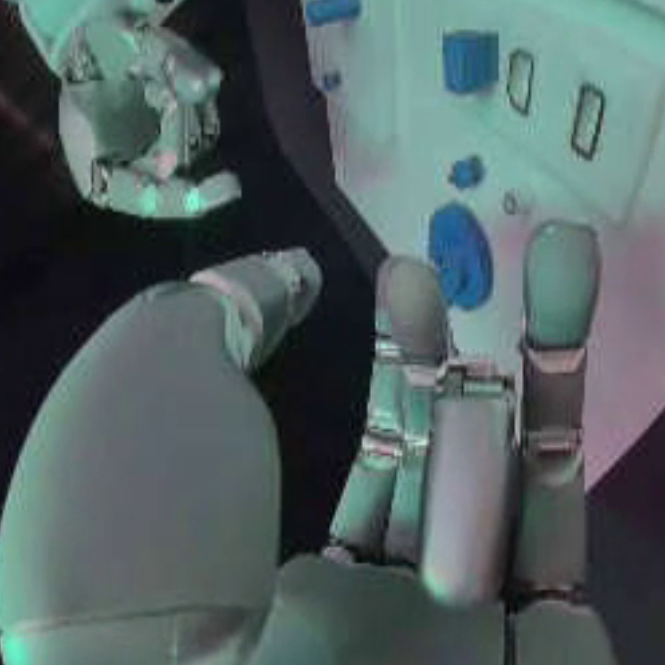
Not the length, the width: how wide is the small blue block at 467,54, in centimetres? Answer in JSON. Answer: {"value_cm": 2.2}
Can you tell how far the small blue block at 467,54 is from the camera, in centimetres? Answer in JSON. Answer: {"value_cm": 12.8}
